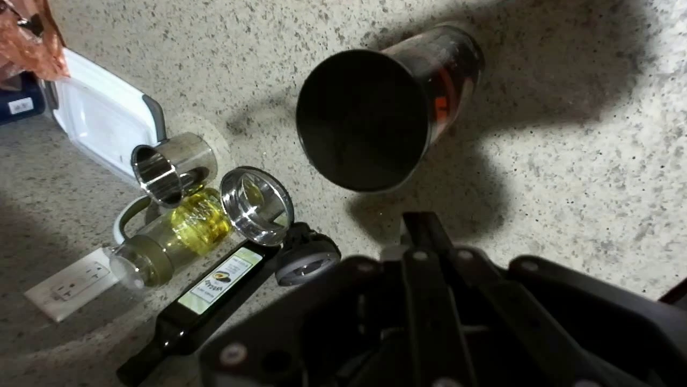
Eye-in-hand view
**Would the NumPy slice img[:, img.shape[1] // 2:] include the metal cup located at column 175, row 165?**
no

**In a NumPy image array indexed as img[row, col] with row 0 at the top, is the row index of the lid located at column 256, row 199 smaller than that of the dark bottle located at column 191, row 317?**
yes

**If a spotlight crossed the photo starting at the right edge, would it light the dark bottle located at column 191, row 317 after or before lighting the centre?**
after

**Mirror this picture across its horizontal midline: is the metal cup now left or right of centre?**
left

